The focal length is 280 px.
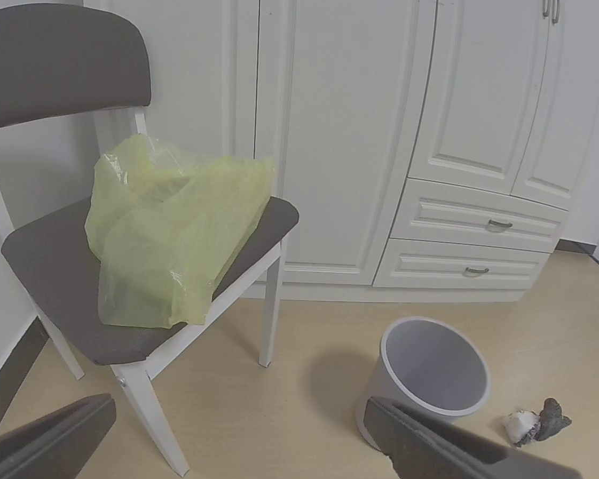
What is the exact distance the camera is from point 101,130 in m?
0.545

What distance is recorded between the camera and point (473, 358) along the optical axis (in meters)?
0.502

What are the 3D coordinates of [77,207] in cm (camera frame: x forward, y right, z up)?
(39.7, -39.3, 6.8)

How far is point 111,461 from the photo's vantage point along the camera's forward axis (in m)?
0.370

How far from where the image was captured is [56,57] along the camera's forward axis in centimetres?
29.6

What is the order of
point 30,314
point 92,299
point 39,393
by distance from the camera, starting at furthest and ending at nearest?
point 30,314 > point 39,393 > point 92,299

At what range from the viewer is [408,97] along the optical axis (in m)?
0.625

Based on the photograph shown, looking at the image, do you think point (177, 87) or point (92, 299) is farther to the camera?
point (177, 87)

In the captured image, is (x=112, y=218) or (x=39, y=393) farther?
(x=39, y=393)

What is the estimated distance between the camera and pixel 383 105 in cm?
63.0

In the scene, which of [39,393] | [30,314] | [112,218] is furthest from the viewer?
[30,314]

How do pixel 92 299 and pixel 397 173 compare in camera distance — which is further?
pixel 397 173

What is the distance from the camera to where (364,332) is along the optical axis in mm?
839

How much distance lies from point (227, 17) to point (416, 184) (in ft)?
1.995

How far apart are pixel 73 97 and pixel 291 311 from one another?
795mm

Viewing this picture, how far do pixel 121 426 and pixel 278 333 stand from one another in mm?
488

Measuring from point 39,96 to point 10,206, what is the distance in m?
0.375

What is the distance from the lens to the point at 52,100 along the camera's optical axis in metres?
0.312

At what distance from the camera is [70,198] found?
66.9 cm

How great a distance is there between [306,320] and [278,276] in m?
0.374

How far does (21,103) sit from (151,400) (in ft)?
1.556

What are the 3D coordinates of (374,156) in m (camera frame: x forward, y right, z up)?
(0.690, 0.191, 0.207)

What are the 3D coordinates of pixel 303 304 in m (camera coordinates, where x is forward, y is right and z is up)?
(0.905, 0.017, -0.214)
